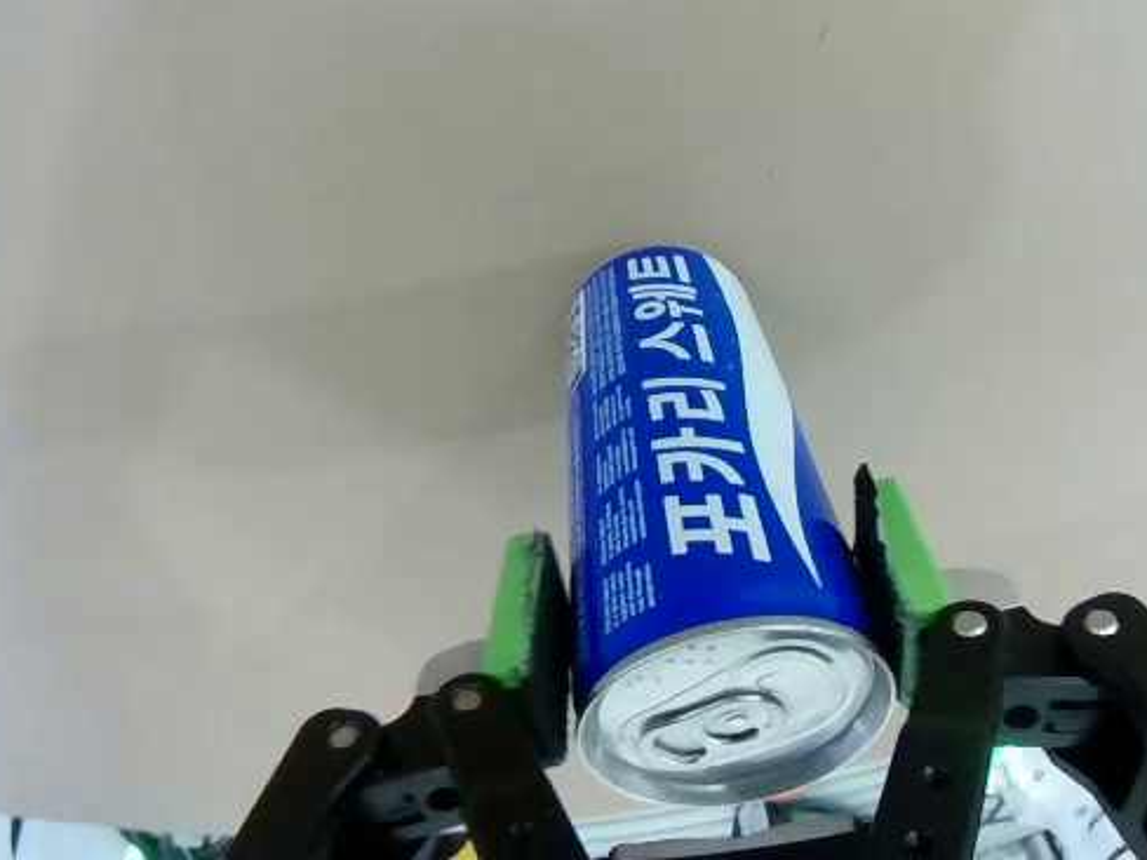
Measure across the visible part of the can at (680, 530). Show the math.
True span ≈ 4.3 cm
Edge pixels: (572, 567), (822, 484)
Span in the image = √((822 − 572)² + (567 − 484)²) = 263 px
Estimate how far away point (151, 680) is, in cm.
31.4
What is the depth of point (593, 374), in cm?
16.9
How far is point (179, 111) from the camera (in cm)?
19.6
